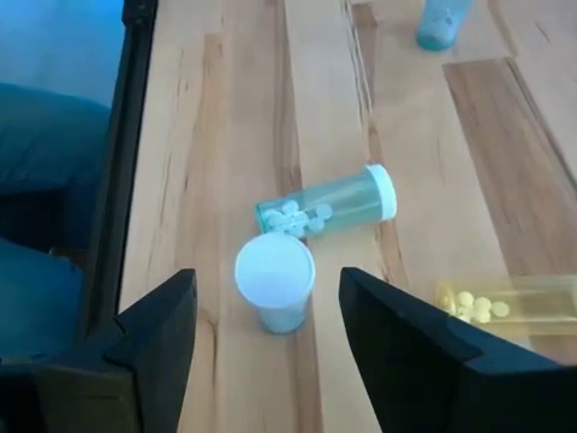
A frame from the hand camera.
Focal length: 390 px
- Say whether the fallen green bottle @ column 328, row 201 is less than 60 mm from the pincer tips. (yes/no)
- no
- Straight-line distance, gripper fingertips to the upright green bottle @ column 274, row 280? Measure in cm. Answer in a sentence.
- Measured from the fingertips, the upright green bottle @ column 274, row 280 is 1.8 cm away.
